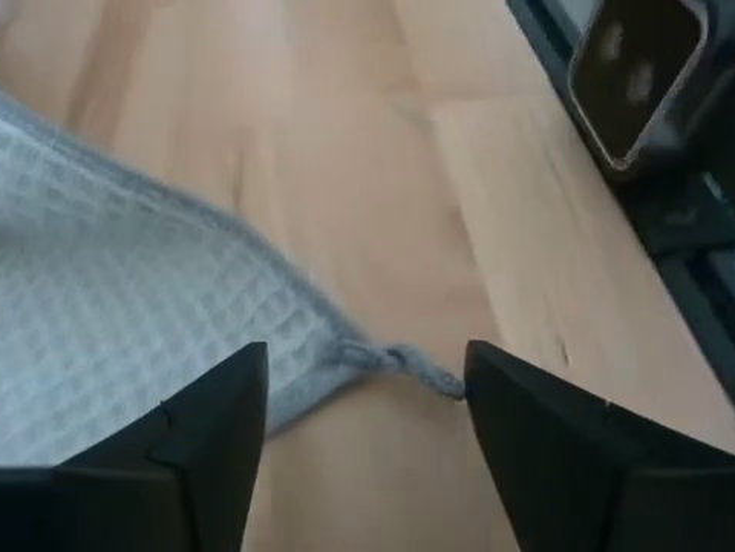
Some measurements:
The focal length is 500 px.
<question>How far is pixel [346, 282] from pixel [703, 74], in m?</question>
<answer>That's roughly 0.10 m.</answer>
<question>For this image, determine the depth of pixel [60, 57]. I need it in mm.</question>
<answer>Somewhere near 212 mm.</answer>
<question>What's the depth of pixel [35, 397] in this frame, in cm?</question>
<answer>It's roughly 12 cm from the lens.</answer>
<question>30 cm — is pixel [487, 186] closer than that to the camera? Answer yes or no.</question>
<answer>Yes.</answer>
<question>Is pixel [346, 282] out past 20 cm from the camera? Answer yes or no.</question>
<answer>No.</answer>
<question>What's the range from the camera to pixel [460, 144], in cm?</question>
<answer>Looks like 16 cm.</answer>
